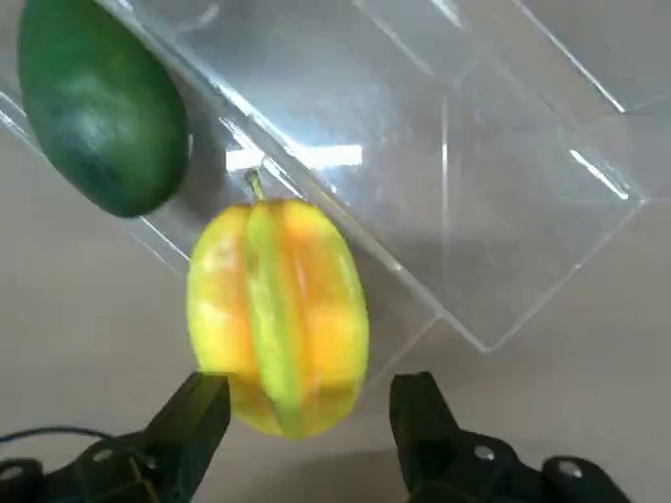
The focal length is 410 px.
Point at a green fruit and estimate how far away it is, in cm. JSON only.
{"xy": [101, 100], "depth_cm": 14.6}
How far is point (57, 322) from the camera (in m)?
0.24
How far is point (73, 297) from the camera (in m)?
0.24
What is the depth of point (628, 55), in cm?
21.9
